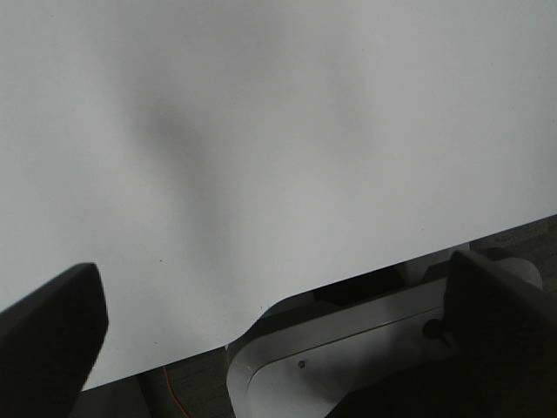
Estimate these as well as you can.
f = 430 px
**Question:** I need the actual distance from the surface at (x=462, y=171) to the surface at (x=138, y=354), not the on-screen one. [millimeters] Digits only.
**Answer:** 292

**Question:** Straight-line distance, the surface at (x=419, y=155) to the surface at (x=125, y=226)? [millimeters] Digits only.
**Answer:** 226

**Question:** what depth is the surface at (x=343, y=212) at
[millimeters] Digits only.
**Answer:** 336

**Question:** Tell me the distance between the camera and the surface at (x=340, y=117). [millimeters] Digits only.
**Answer:** 315

**Question:** What's the camera's distance to the surface at (x=125, y=226)? [millimeters] Digits only.
**Answer:** 306

**Question:** The surface at (x=419, y=155) or the surface at (x=439, y=336), which one's closer?
**Answer:** surface at (x=419, y=155)

**Question:** From this vantage point, how far off is the surface at (x=138, y=354)? [millimeters] Digits only.
**Answer:** 334

**Question:** Estimate the camera's range to the surface at (x=462, y=171). [millimeters] Digits only.
**Answer:** 346

